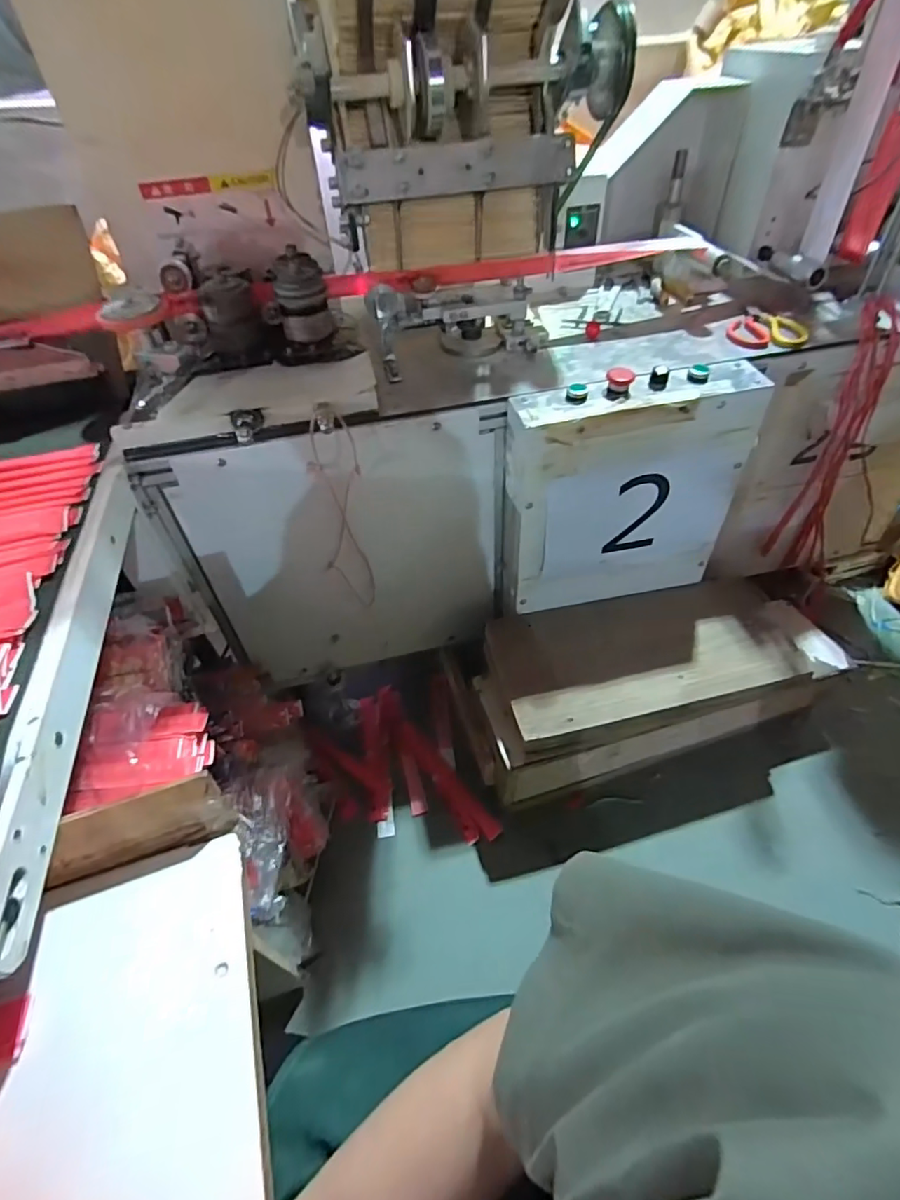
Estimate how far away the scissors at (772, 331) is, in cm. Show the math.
Opposite edges: (725, 331), (808, 331)
Real span across the line of sight ≈ 12.8 cm
Span in pixels = 808 − 725 = 83 px
Focal length ≈ 550 px
Distance = focal length × real span / span in pixels = 550 × 12.8 / 83 = 84.8 cm
